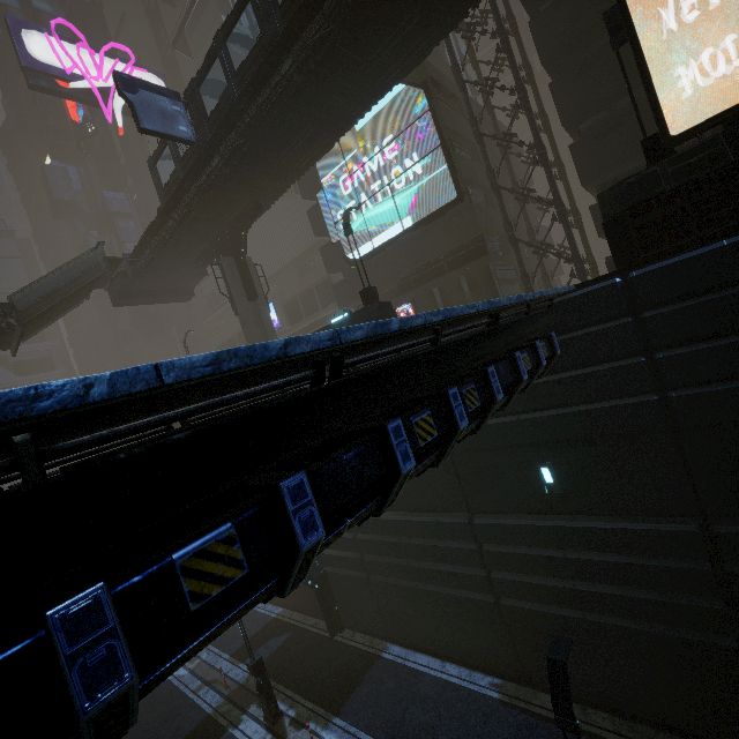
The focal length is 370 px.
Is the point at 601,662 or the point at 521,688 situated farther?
the point at 521,688

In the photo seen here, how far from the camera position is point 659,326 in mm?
8109

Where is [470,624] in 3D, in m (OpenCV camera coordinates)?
(3.68, 9.26, 13.45)

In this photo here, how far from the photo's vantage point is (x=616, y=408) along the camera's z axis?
8.96 metres

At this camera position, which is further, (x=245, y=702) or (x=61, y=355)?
(x=61, y=355)

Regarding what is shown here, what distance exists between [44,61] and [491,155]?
4236 centimetres

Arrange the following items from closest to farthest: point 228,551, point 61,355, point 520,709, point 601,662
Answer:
1. point 228,551
2. point 601,662
3. point 520,709
4. point 61,355

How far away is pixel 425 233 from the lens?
891 inches

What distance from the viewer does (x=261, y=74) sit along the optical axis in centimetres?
1443

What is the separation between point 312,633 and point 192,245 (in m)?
24.0

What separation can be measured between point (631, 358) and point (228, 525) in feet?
31.0

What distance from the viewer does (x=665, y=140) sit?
28.0 ft

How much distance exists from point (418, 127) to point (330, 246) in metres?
9.76

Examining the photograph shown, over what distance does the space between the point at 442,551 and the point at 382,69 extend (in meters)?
19.0

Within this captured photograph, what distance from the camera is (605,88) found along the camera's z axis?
1600cm

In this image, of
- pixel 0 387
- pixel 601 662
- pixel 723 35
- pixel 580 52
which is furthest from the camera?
pixel 0 387

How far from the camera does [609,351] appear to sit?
880 centimetres

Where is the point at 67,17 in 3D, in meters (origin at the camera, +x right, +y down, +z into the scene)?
(-44.87, -52.25, 54.91)

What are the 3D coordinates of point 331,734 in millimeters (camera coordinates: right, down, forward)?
(-1315, 12804, 12945)

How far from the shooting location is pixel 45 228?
77.1m

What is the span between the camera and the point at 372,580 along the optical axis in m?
16.0

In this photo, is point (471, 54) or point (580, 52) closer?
point (580, 52)

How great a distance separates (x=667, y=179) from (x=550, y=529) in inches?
362
